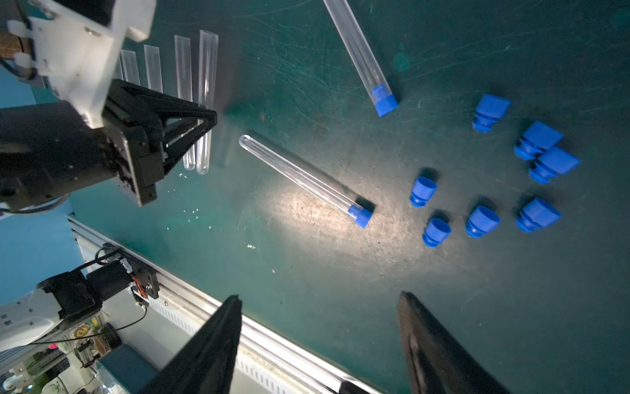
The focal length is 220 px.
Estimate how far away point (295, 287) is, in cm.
27.9
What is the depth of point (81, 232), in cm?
60.1
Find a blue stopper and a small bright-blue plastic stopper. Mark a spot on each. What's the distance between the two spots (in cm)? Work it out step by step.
Blue stopper: at (482, 222), depth ≈ 15.7 cm
Small bright-blue plastic stopper: at (423, 189), depth ≈ 16.8 cm
Offset across the image ≈ 4.2 cm
Depth offset = 16.8 − 15.7 = 1.1 cm
Distance = √(offset across the image² + depth offset²) = √(4.2² + 1.1²) = 4.3 cm
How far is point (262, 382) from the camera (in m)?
0.371
